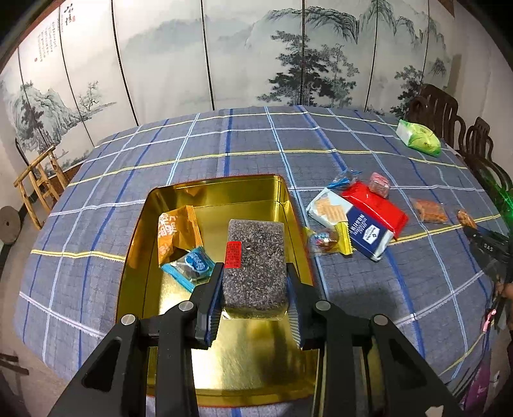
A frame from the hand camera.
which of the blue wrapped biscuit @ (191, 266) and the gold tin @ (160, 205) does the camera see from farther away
gold tin
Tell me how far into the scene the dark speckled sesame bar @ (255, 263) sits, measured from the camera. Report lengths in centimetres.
10.4
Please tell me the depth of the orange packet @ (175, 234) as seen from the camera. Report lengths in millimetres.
205
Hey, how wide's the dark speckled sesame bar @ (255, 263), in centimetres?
3.4
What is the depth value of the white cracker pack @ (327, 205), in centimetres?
24.9
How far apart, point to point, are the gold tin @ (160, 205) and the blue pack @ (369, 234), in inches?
10.9
